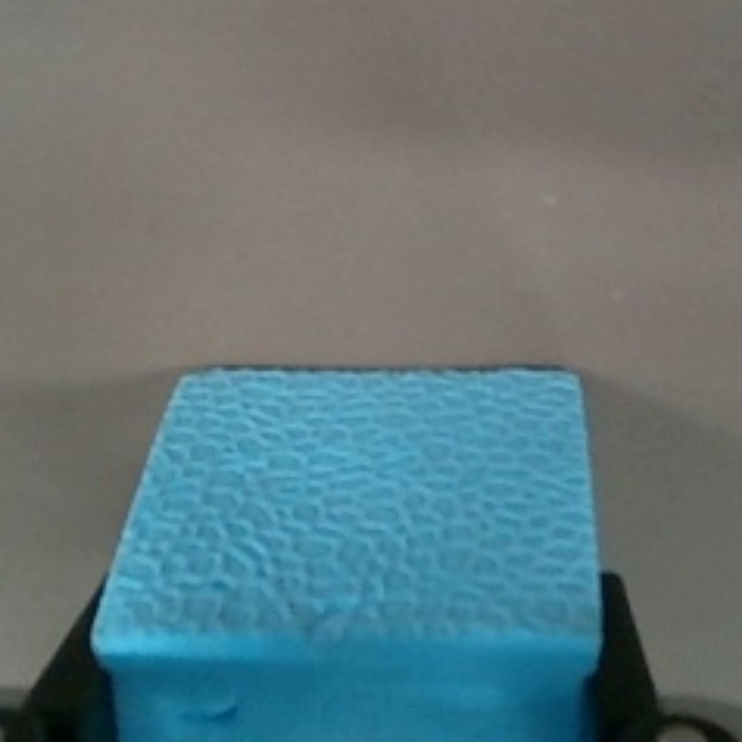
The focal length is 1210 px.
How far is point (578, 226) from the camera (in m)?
0.17
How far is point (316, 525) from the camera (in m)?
0.15
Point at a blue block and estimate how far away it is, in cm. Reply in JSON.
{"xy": [350, 618], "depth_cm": 13.1}
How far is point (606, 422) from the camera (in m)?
0.18
